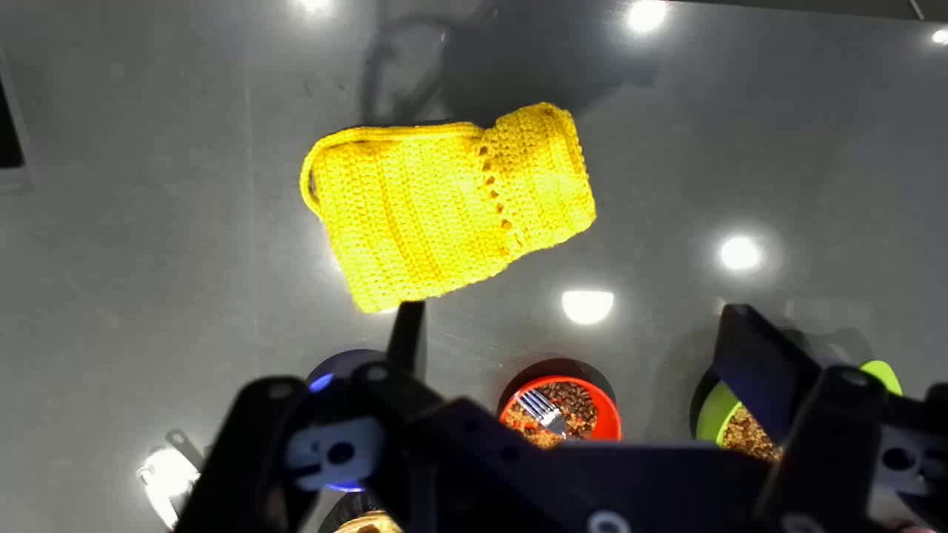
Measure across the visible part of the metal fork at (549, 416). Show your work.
Real size: about 6.9 cm
Opposite edges: (522, 393), (566, 430)
Apparent size = sqrt((566 - 522)^2 + (430 - 393)^2) = 57 px
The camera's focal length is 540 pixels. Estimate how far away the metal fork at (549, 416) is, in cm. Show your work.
Depth = focal length * real size / apparent size = 540 * 6.9 / 57 = 65.4 cm
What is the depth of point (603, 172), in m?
0.579
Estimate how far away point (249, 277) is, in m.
0.566
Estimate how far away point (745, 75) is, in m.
0.573
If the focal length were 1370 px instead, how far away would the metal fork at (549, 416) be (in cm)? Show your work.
Depth = focal length * real size / apparent size = 1370 * 6.9 / 57 = 165.8 cm
